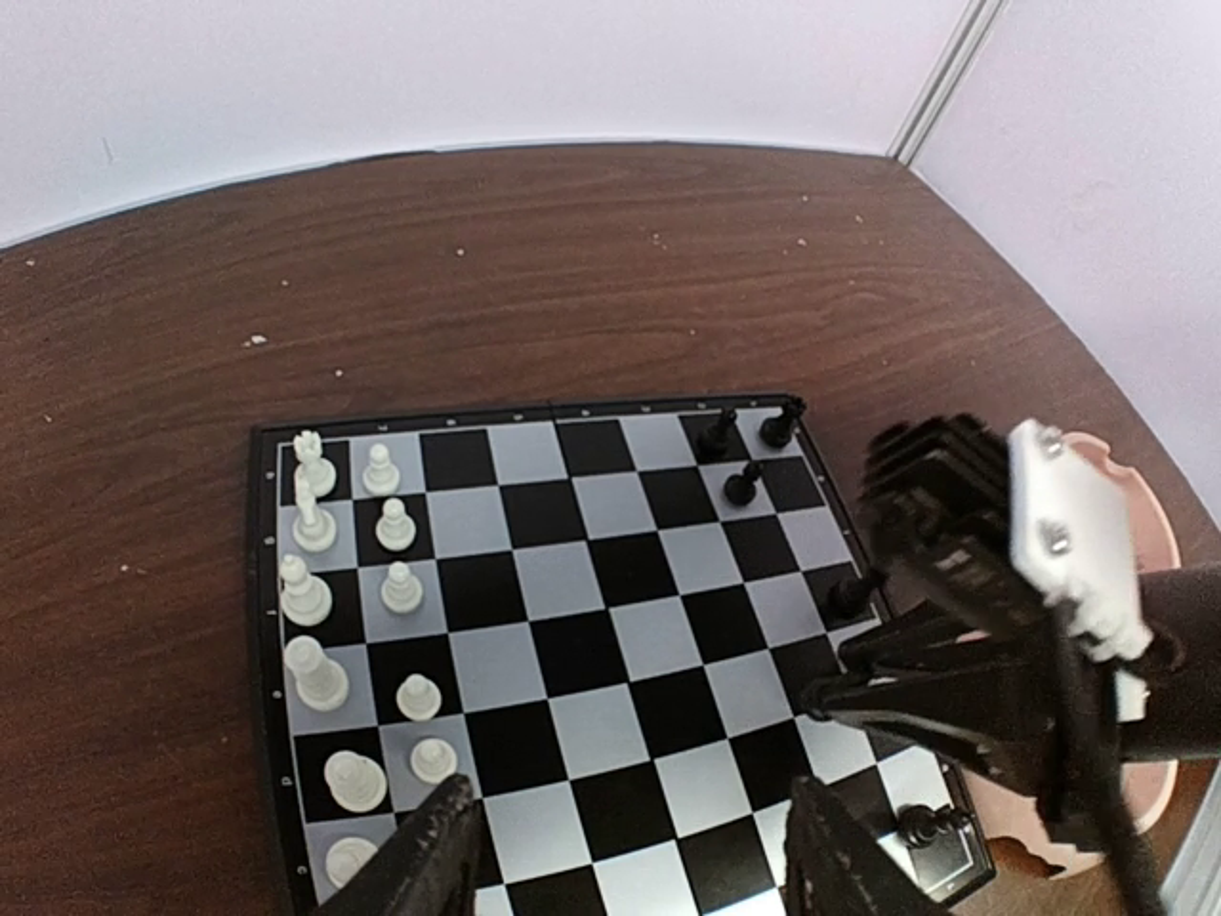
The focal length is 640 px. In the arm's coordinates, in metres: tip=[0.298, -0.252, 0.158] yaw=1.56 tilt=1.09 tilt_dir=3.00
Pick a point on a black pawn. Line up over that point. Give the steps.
Black pawn: at (777, 428)
Where the gripper would land: (538, 852)
Offset right in the picture ≈ 0.106 m
Offset up in the picture ≈ 0.204 m
Picture right, in the arm's axes = (cos(yaw), sin(yaw)) = (cos(1.56), sin(1.56)) = (0.011, 1.000)
Picture up, in the arm's axes = (-sin(yaw), cos(yaw)) = (-1.000, 0.011)
Move = offset right × picture right + offset up × picture up = 0.106 × (0.011, 1.000) + 0.204 × (-1.000, 0.011) = (-0.203, 0.108) m
Target = tip + move = (0.298, -0.252) + (-0.203, 0.108) = (0.095, -0.144) m
Length of the move = √((-0.203)² + 0.108²) = 0.230 m
Lined up already (within 0.02 m)? 0.230 ≥ 0.02, so no
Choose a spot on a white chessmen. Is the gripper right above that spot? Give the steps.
White chessmen: at (319, 676)
Where the gripper would land: (538, 852)
Offset right in the picture ≈ -0.082 m
Offset up in the picture ≈ 0.048 m
Picture right, in the arm's axes = (cos(yaw), sin(yaw)) = (cos(1.56), sin(1.56)) = (0.011, 1.000)
Picture up, in the arm's axes = (-sin(yaw), cos(yaw)) = (-1.000, 0.011)
Move = offset right × picture right + offset up × picture up = -0.082 × (0.011, 1.000) + 0.048 × (-1.000, 0.011) = (-0.049, -0.081) m
Target = tip + move = (0.298, -0.252) + (-0.049, -0.081) = (0.249, -0.333) m
Length of the move = √((-0.049)² + (-0.081)²) = 0.095 m
Lined up (within 0.02 m)? 0.095 ≥ 0.02, so no
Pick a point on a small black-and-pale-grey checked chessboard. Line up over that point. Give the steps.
Small black-and-pale-grey checked chessboard: at (620, 634)
Where the gripper would land: (538, 852)
Offset right in the picture ≈ 0.027 m
Offset up in the picture ≈ 0.087 m
Picture right, in the arm's axes = (cos(yaw), sin(yaw)) = (cos(1.56), sin(1.56)) = (0.011, 1.000)
Picture up, in the arm's axes = (-sin(yaw), cos(yaw)) = (-1.000, 0.011)
Move = offset right × picture right + offset up × picture up = 0.027 × (0.011, 1.000) + 0.087 × (-1.000, 0.011) = (-0.087, 0.028) m
Target = tip + move = (0.298, -0.252) + (-0.087, 0.028) = (0.211, -0.224) m
Length of the move = √((-0.087)² + 0.028²) = 0.091 m
Lined up already (within 0.02 m)? 0.091 ≥ 0.02, so no
